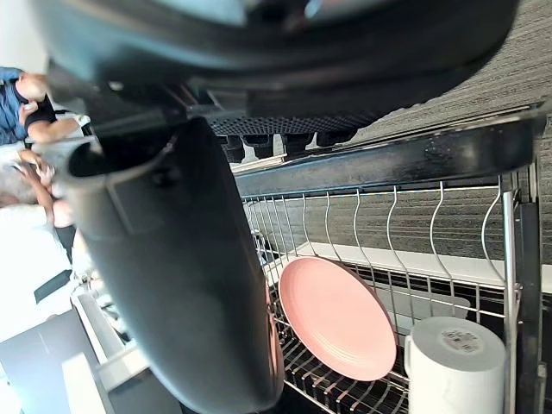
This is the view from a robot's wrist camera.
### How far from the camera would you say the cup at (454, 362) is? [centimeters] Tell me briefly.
The camera is 22.0 cm from the cup at (454, 362).

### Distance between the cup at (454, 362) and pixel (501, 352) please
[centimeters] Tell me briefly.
The distance is about 4.1 cm.

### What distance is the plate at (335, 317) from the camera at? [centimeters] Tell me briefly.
About 40.3 cm.

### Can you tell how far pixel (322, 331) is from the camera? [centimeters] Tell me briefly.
That's 42.8 cm.

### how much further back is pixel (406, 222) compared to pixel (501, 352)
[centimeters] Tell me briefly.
Around 57.2 cm, I think.

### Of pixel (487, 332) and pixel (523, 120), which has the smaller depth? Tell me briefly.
Pixel (523, 120) is nearer the lens.

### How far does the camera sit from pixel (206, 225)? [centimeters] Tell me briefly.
It's about 5.5 cm away.

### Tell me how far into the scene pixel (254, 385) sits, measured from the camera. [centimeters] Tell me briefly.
Roughly 6.8 cm from the viewpoint.

